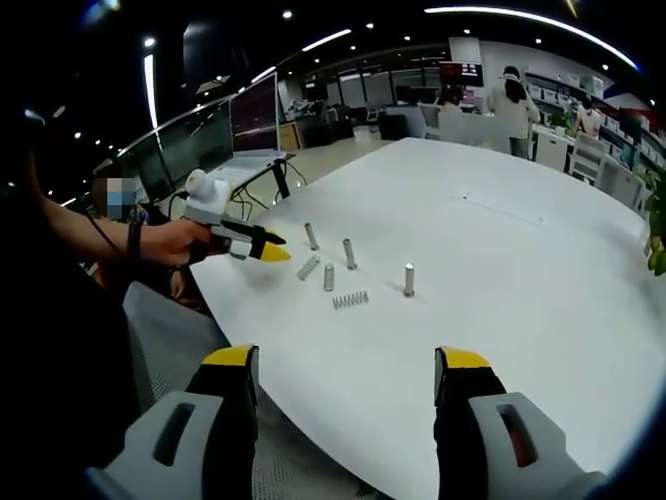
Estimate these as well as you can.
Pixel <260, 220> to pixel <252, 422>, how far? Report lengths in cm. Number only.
58.7
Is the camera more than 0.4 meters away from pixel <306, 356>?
no
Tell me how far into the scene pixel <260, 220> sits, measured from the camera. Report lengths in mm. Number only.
595
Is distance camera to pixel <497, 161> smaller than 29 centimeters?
no
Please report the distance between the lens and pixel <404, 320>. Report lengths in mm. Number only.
281
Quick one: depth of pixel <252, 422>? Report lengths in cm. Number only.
6.6
